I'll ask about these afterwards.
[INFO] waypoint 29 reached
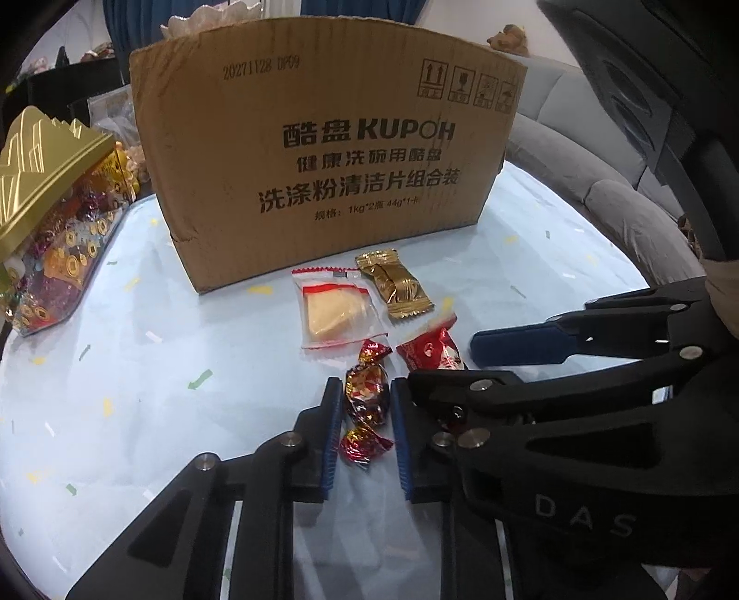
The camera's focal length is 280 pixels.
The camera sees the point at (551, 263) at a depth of 20.8 cm.
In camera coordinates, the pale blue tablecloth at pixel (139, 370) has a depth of 12.2 cm.
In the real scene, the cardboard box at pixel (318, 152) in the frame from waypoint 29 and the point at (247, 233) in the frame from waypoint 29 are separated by 5.8 cm, point to point.
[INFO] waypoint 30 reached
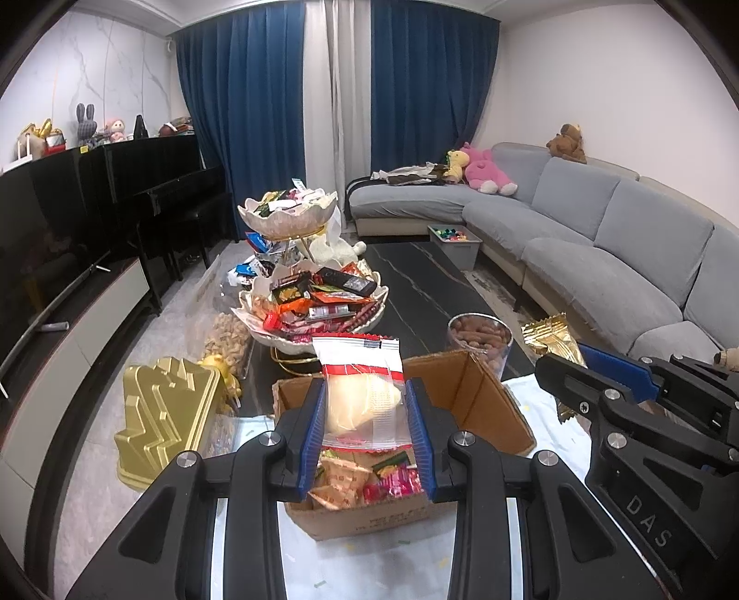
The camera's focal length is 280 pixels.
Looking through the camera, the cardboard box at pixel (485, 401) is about 30.4 cm away.
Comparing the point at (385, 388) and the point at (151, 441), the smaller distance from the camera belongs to the point at (385, 388).
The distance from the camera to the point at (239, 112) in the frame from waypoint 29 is 9.1 cm.
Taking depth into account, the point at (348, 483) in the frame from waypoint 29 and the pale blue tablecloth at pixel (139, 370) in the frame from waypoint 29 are 13.0 cm apart.
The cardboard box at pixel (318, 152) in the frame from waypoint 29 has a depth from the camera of 12.5 cm.
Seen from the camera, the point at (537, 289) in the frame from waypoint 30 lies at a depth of 111.7 cm.
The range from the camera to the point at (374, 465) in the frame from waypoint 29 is 10.8 cm.
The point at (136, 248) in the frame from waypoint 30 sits 121.0 cm from the camera.
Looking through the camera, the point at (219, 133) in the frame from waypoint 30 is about 186.8 cm away.
